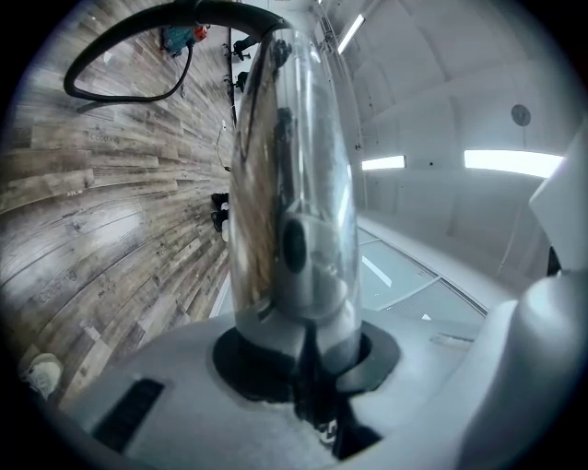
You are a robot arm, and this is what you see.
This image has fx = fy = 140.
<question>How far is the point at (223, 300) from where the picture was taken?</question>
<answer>approx. 136.8 cm</answer>
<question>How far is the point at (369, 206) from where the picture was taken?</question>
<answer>approx. 378.8 cm</answer>
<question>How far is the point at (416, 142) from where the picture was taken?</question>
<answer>approx. 191.1 cm</answer>
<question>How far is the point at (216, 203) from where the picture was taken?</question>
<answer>approx. 180.7 cm</answer>
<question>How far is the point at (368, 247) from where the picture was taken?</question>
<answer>approx. 190.3 cm</answer>
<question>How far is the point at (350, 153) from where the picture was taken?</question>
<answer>approx. 361.3 cm</answer>
